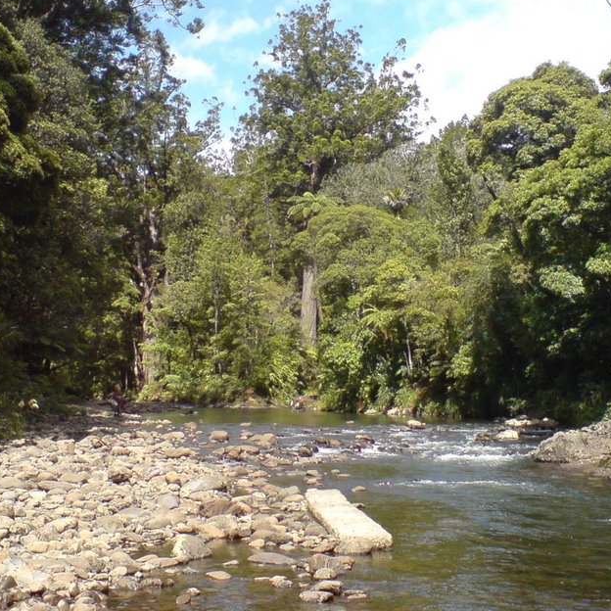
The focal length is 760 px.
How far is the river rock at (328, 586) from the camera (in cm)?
753.5
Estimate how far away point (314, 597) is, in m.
7.36
